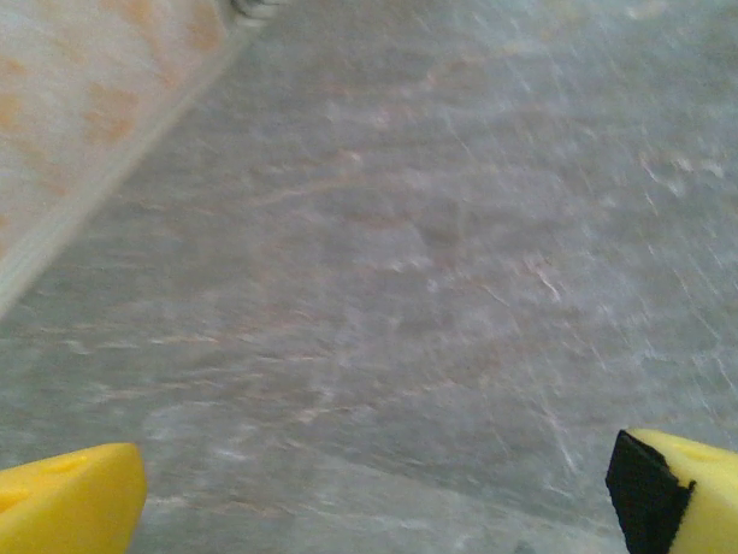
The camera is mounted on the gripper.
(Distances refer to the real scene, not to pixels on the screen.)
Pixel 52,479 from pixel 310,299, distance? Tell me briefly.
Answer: The estimated distance from pixel 310,299 to pixel 52,479 is 5.0 inches.
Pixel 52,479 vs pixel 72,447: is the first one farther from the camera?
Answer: no
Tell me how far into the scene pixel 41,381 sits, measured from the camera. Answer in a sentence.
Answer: From where the picture was taken, pixel 41,381 is about 7.3 inches away.
